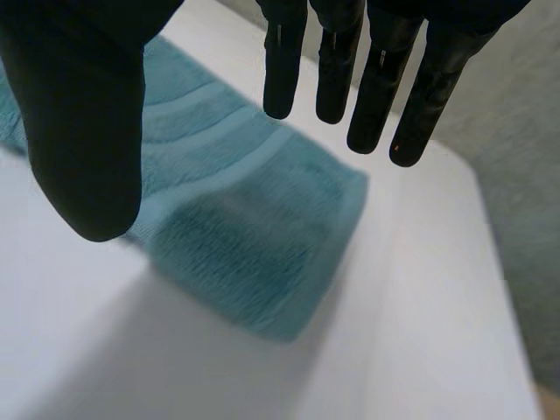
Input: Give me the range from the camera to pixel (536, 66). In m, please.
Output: about 0.52 m
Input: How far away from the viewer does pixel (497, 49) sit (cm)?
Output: about 53 cm
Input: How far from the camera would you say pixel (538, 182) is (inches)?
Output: about 23 in
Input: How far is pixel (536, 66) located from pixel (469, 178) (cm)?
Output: about 19 cm
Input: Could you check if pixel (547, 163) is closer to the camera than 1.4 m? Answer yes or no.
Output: yes
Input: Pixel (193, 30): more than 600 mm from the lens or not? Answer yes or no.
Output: no
